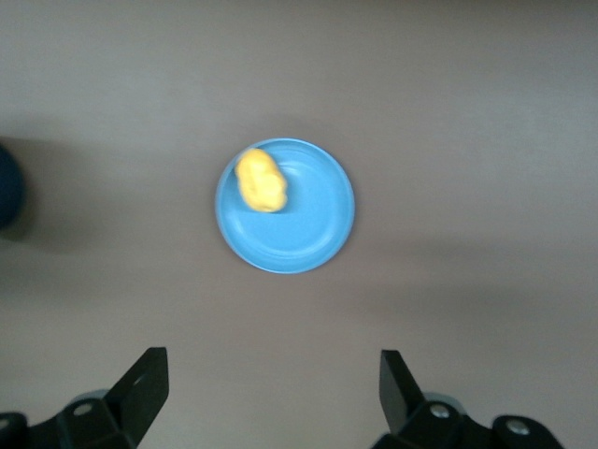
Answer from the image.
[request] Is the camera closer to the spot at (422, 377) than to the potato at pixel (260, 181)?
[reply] no
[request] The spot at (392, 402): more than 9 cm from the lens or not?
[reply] yes
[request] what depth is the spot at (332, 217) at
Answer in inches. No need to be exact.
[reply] Looks like 21 in.
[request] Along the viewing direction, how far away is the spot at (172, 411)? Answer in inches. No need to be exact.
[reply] Its depth is about 24 in.
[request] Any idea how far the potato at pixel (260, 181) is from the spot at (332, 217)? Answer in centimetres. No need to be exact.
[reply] roughly 12 cm
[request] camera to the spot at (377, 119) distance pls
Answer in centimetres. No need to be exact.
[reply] Depth: 52 cm.
